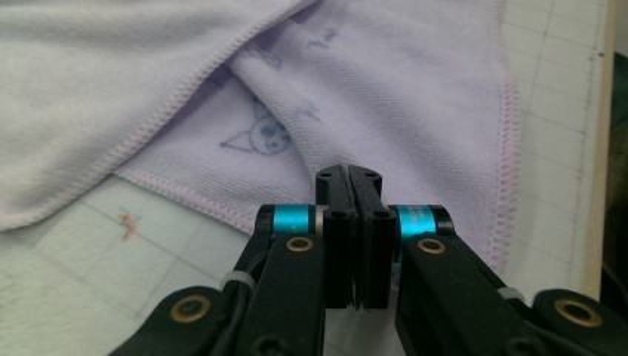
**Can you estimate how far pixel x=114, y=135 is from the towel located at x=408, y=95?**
10.6 cm

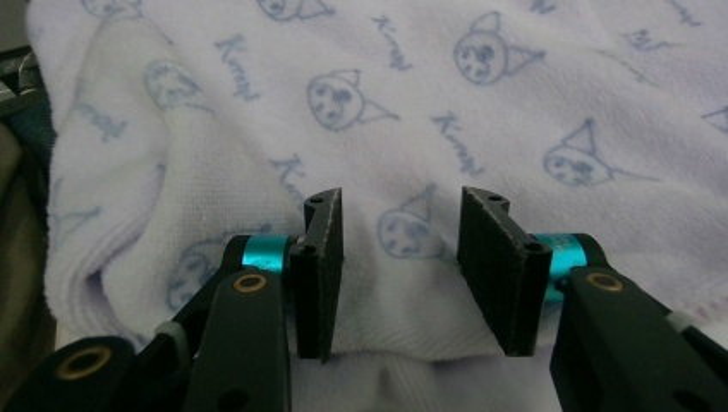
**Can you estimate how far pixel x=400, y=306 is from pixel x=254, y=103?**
10.3 cm

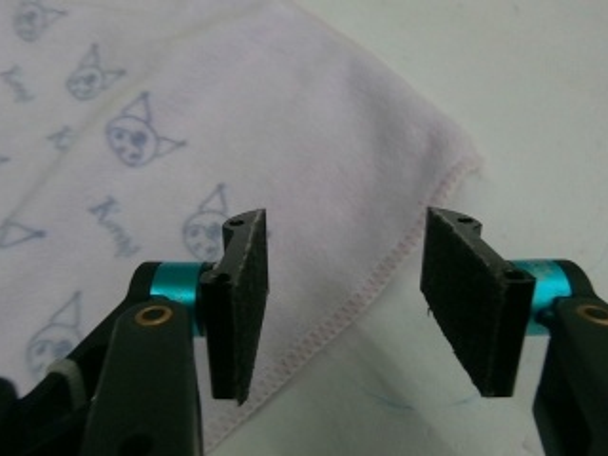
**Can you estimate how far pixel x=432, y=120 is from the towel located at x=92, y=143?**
13.3 cm

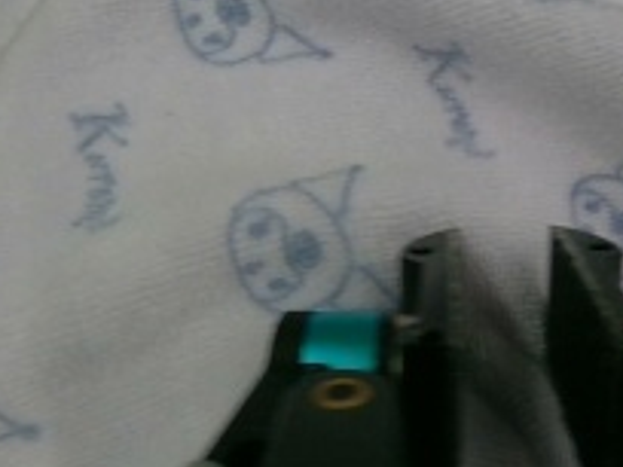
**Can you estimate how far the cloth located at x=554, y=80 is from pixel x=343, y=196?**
4.3 cm

